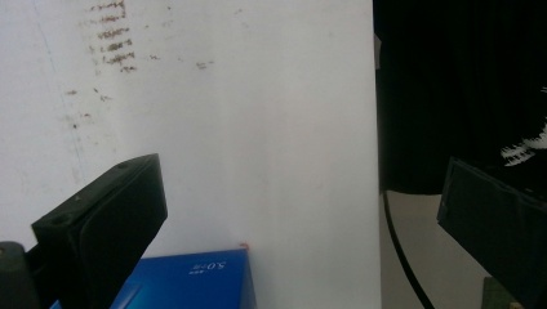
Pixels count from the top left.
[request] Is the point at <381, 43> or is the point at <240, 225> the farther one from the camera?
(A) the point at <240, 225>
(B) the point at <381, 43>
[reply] B
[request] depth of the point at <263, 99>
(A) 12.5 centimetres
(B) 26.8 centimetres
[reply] B
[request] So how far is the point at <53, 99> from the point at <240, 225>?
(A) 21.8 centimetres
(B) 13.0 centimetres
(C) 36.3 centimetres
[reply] A
